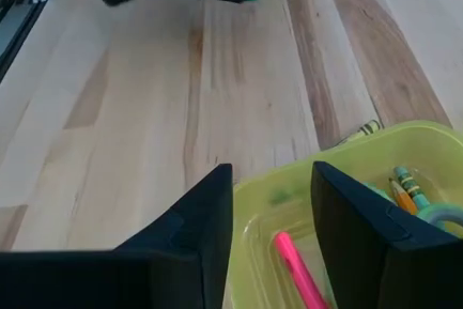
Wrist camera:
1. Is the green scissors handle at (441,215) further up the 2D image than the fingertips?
No.
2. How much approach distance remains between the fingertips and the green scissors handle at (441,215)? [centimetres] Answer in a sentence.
The along-axis distance from the fingertips to the green scissors handle at (441,215) works out to 5.1 centimetres.
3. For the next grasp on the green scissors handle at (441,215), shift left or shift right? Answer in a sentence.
In the photo, the green scissors handle at (441,215) is found to the right of the gripper.
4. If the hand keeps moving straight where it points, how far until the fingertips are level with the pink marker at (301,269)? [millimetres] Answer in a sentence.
The axial distance from the jaws to the pink marker at (301,269) is 46 millimetres.
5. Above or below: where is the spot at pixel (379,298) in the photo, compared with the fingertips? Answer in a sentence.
The spot at pixel (379,298) appears below the fingertips in the photo.
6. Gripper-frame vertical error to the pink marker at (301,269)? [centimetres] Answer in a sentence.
The gripper's vertical error to the pink marker at (301,269), expressed in its own frame, is 8.3 centimetres down.
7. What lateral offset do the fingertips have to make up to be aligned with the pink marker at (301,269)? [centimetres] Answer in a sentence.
Measured left/right from the fingertips, the pink marker at (301,269) sits 2.3 centimetres to the right.
